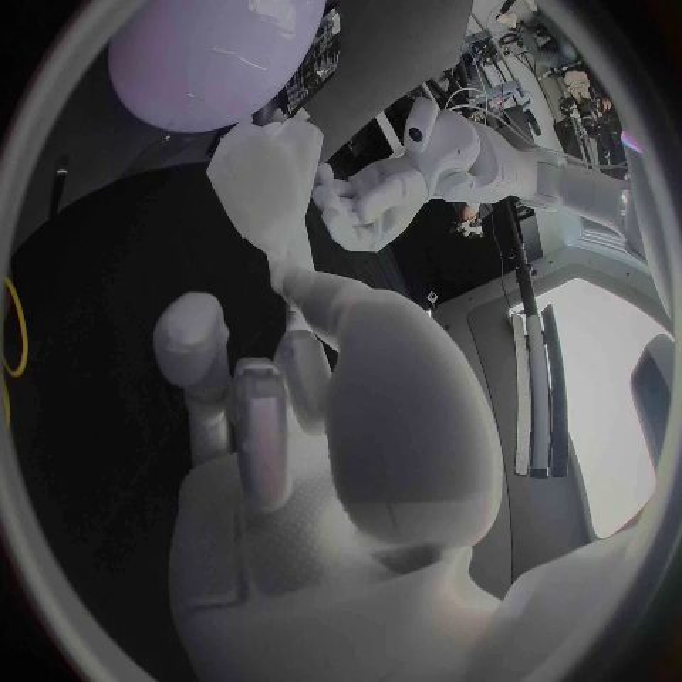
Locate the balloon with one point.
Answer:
[213,58]

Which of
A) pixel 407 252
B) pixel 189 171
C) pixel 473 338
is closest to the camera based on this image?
pixel 189 171

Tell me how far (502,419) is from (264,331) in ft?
5.899

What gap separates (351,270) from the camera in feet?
4.622

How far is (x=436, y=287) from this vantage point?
2.866m

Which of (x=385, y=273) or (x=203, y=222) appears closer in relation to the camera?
(x=203, y=222)

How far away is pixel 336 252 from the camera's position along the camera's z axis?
127.5 centimetres

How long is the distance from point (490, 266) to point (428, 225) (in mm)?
1171

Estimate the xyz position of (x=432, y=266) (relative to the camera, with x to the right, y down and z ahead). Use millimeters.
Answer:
(1536, -942, 2732)

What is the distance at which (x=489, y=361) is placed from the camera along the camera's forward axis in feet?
5.293

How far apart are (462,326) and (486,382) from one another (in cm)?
92.3

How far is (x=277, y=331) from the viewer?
2.454ft

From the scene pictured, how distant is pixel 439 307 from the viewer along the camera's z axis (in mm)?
2886

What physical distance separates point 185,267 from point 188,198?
0.247 m

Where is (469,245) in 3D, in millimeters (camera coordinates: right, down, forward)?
(2041, -1167, 2369)

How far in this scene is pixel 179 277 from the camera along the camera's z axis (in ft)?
1.508

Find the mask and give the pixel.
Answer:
(262, 178)

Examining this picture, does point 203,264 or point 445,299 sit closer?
point 203,264

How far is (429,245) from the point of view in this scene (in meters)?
2.597
